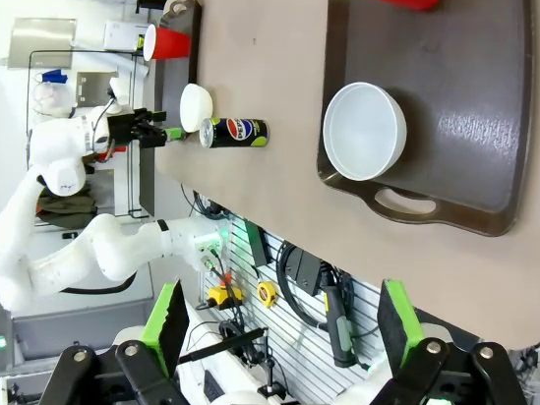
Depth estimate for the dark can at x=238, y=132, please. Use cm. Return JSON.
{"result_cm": 59.8}
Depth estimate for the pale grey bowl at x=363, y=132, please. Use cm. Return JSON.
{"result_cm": 44.9}
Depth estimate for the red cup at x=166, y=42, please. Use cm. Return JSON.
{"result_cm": 81.5}
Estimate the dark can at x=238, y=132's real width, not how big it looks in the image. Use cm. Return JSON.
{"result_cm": 4.7}
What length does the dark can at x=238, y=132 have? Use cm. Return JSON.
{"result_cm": 12.3}
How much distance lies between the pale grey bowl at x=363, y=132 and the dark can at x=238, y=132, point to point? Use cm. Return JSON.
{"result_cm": 23.3}
